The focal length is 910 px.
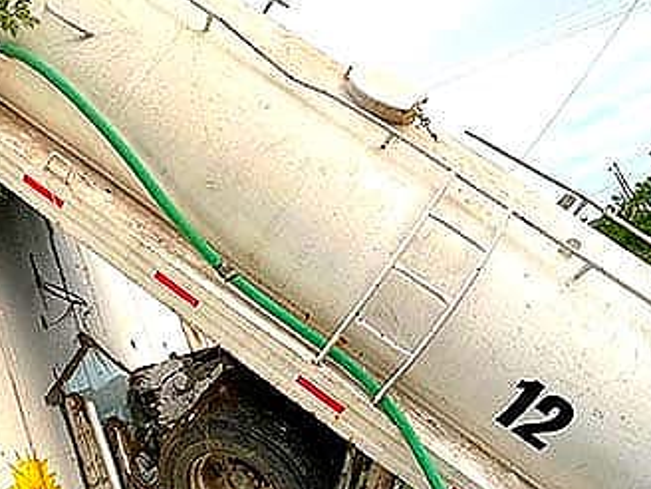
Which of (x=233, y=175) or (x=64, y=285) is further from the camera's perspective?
(x=64, y=285)

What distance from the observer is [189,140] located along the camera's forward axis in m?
3.90

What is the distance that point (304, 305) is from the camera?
3979 mm

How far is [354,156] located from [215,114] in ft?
2.04

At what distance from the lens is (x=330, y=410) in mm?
3977

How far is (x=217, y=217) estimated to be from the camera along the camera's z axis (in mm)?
3953

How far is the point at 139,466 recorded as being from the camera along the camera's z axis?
15.9ft

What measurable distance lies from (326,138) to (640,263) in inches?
63.9

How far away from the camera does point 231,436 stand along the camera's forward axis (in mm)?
4498

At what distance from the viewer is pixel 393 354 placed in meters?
3.86

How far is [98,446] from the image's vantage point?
15.2 ft

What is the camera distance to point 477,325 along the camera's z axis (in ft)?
12.3

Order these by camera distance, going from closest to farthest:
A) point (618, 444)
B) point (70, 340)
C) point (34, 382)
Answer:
1. point (618, 444)
2. point (34, 382)
3. point (70, 340)

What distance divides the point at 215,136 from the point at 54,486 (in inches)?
69.7

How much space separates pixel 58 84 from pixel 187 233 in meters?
0.88

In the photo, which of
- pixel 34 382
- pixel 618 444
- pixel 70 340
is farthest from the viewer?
pixel 70 340

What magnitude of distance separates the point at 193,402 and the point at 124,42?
1919 mm

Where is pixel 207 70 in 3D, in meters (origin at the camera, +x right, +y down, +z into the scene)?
(-0.52, -0.76, 3.93)

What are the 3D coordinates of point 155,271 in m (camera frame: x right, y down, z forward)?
(-0.76, 0.12, 4.03)

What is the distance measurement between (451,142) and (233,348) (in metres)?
1.35

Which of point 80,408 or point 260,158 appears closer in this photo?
point 260,158

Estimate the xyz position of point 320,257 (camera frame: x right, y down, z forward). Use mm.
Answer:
(-28, 53, 3851)

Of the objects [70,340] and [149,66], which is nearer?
[149,66]
